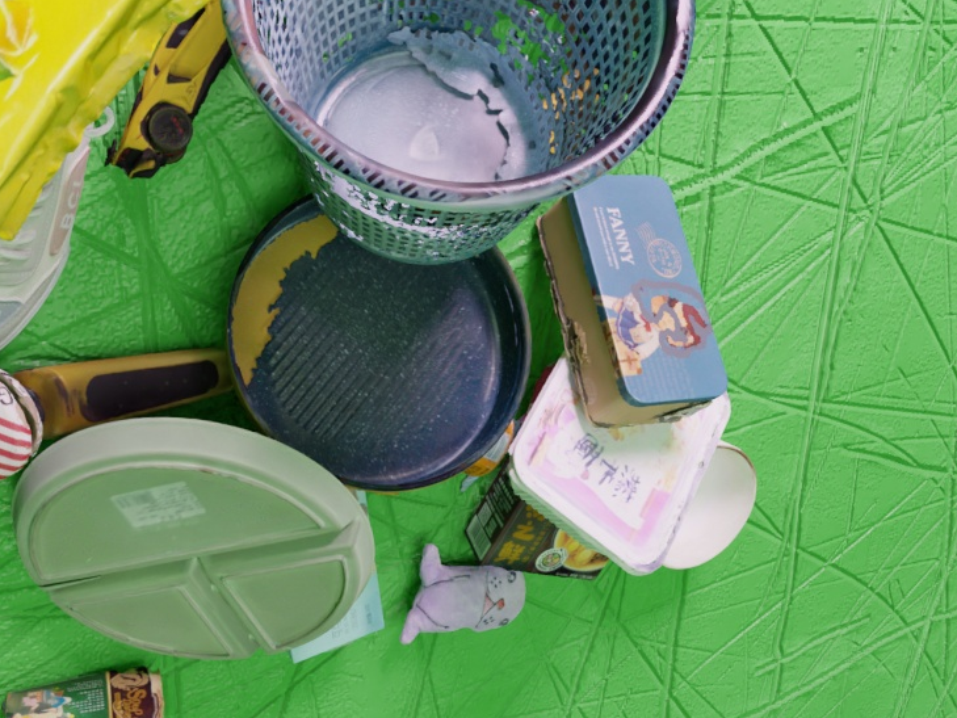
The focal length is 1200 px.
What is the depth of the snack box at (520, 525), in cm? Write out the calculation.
Opposite edges: (498, 471), (598, 576)
Real size ≈ 11.2 cm
Size in the image = √((598 − 498)² + (576 − 471)²) = 145 px
Distance from the camera = focal length × real size ÷ size in the image = 1200 × 11.2 ÷ 145 = 92.7 cm
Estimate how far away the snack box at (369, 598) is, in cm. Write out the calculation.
Opposite edges: (361, 489), (297, 664)
Real size ≈ 13.2 cm
Size in the image = √((361 − 297)² + (664 − 489)²) = 186 px
Distance from the camera = focal length × real size ÷ size in the image = 1200 × 13.2 ÷ 186 = 85.2 cm
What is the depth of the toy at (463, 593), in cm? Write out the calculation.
Opposite edges: (415, 595), (526, 594)
Real size ≈ 8.8 cm
Size in the image = √((526 − 415)² + (595 − 594)²) = 111 px
Distance from the camera = focal length × real size ÷ size in the image = 1200 × 8.8 ÷ 111 = 95.1 cm
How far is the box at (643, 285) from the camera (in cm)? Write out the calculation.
Opposite edges: (592, 182), (664, 421)
Real size ≈ 17.3 cm
Size in the image = √((664 − 592)² + (421 − 182)²) = 250 px
Distance from the camera = focal length × real size ÷ size in the image = 1200 × 17.3 ÷ 250 = 83.0 cm
